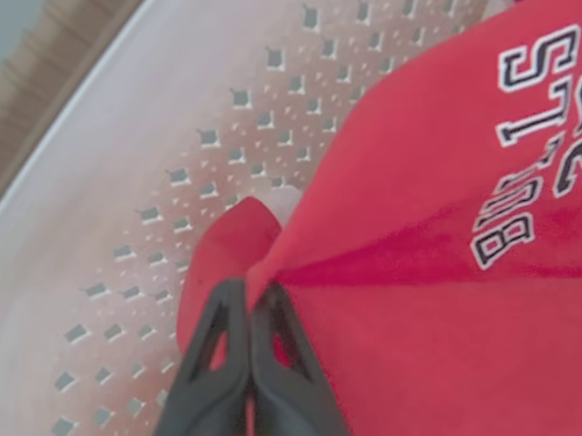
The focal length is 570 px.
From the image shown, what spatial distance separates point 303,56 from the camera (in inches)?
5.32

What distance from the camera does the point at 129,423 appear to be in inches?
6.84

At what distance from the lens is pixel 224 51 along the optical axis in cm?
12.0

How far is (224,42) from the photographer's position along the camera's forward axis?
118 millimetres

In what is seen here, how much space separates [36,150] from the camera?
4.02 inches

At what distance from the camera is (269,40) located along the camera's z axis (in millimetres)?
126

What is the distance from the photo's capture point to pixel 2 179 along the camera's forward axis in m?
0.100

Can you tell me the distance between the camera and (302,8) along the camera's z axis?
125 mm
